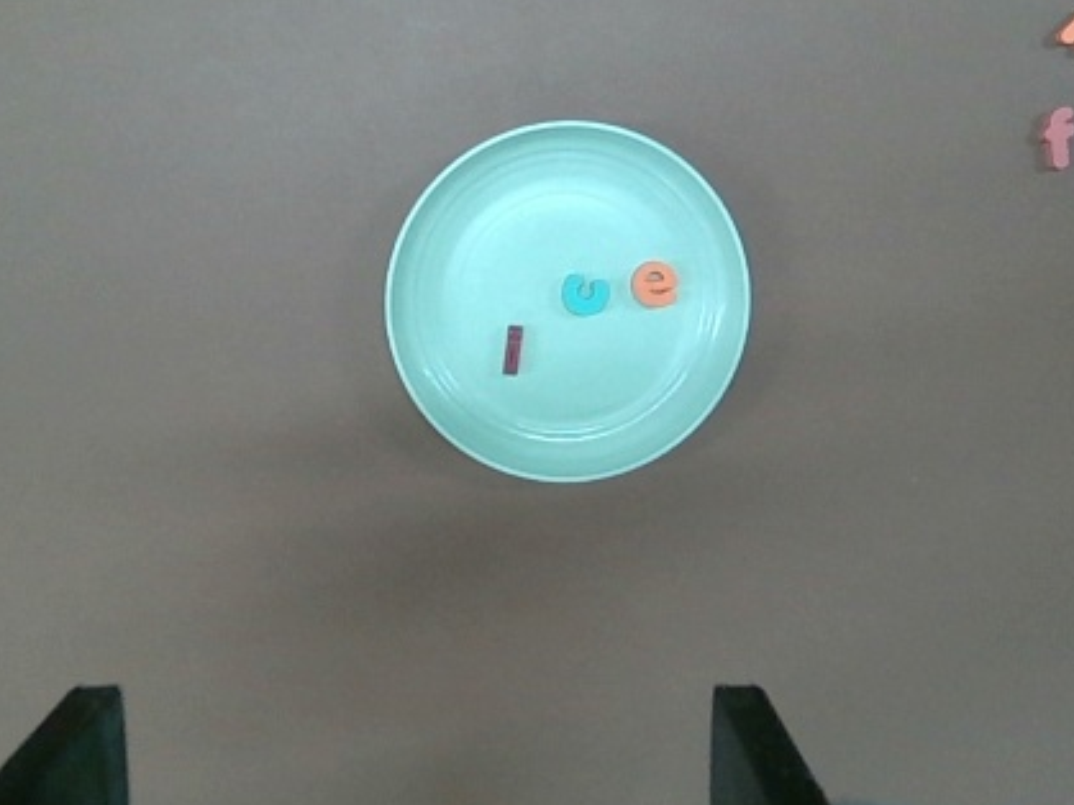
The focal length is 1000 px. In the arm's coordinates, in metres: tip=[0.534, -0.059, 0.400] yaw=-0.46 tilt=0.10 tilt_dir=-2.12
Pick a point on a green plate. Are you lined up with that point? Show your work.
Green plate: pixel (457, 219)
Going straight down, the gripper lands at: (472, 311)
Offset right in the picture ≈ -0.007 m
Offset up in the picture ≈ 0.051 m
Picture right, in the arm's axes = (cos(yaw), sin(yaw)) = (cos(-0.46), sin(-0.46)) = (0.896, -0.444)
Picture up, in the arm's axes = (-sin(yaw), cos(yaw)) = (0.444, 0.896)
Move = offset right × picture right + offset up × picture up = -0.007 × (0.896, -0.444) + 0.051 × (0.444, 0.896) = (0.016, 0.049) m
New position = tip + move = (0.534, -0.059) + (0.016, 0.049) = (0.550, -0.010) m
Length of the move = √(0.016² + 0.049²) = 0.052 m
Lined up (within 0.02 m)? 0.052 ≥ 0.02, so no
